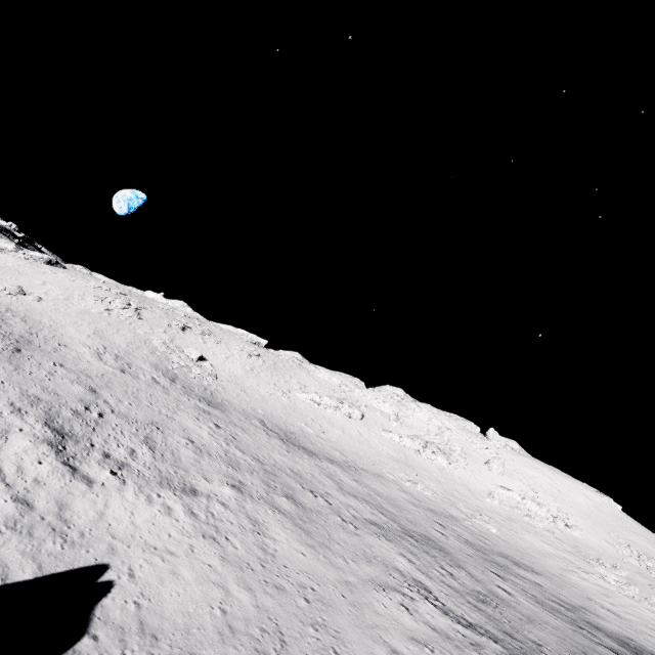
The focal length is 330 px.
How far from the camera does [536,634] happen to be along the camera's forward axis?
56.9 feet

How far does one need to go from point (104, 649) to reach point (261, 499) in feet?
39.2

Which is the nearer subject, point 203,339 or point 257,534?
point 257,534

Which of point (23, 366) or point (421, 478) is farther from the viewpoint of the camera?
point (421, 478)

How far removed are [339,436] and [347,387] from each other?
74.7 feet

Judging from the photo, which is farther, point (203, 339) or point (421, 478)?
point (203, 339)

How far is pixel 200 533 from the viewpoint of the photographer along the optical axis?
15.3 m

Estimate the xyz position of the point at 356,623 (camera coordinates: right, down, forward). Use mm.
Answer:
(1176, 11945, 13203)

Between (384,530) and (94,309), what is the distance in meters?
45.6

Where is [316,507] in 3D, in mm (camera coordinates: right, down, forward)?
(-743, 12426, 22656)

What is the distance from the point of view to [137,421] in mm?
23469

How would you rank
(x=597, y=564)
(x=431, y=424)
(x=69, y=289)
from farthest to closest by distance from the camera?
(x=431, y=424) > (x=69, y=289) > (x=597, y=564)

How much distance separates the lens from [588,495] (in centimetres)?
5681

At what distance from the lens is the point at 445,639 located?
14.0 m

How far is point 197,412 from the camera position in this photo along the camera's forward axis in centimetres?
3095

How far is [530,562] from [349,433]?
25.7m

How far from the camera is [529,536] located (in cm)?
3953

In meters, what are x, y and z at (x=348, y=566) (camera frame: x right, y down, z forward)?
(1.10, 12.51, 17.14)

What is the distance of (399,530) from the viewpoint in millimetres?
24984

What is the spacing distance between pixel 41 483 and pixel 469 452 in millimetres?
60712

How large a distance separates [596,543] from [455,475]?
58.5ft

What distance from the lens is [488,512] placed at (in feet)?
139

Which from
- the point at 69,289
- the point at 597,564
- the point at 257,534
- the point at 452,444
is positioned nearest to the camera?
the point at 257,534
